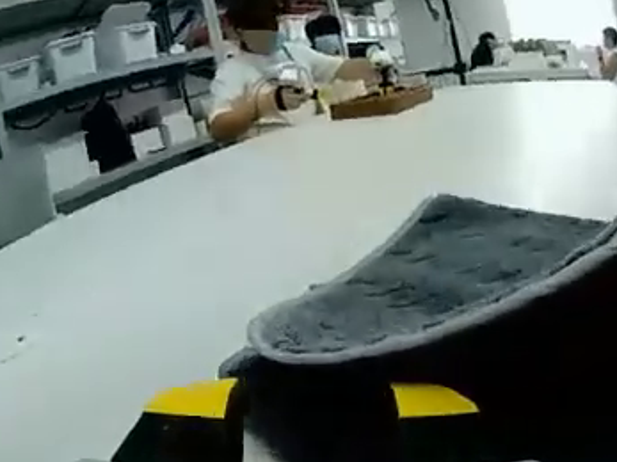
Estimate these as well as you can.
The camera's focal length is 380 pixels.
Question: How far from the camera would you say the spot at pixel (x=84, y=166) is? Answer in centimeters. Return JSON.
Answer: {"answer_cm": 206.1}

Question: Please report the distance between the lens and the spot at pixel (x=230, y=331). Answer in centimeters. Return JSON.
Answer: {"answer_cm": 24.9}

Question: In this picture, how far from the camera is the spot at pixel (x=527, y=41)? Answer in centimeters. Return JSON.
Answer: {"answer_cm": 296.1}

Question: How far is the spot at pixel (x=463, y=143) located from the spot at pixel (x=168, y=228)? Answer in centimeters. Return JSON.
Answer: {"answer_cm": 49.3}

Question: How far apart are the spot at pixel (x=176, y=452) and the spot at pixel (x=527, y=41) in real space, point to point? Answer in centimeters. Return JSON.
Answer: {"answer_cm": 413.6}

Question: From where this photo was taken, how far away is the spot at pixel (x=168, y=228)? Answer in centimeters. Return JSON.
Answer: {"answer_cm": 51.2}

